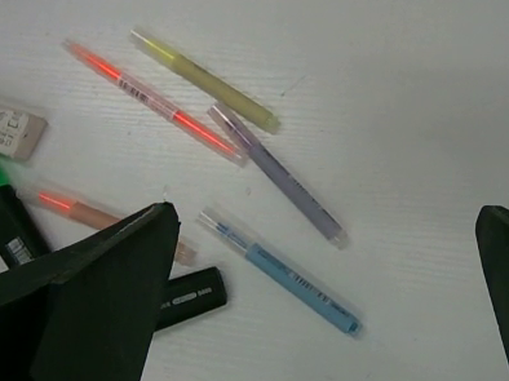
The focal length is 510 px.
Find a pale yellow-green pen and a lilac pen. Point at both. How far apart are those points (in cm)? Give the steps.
Pale yellow-green pen: pixel (149, 44), depth ≈ 34.7 cm
Lilac pen: pixel (222, 115), depth ≈ 32.8 cm
Difference in the image plane ≈ 7.4 cm
Depth difference = 34.7 - 32.8 = 1.9 cm
Distance = √(difference in the image plane² + depth difference²) = √(7.4² + 1.9²) = 7.6 cm
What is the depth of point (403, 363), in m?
0.294
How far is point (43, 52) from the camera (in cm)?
35.1
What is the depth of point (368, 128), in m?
0.329
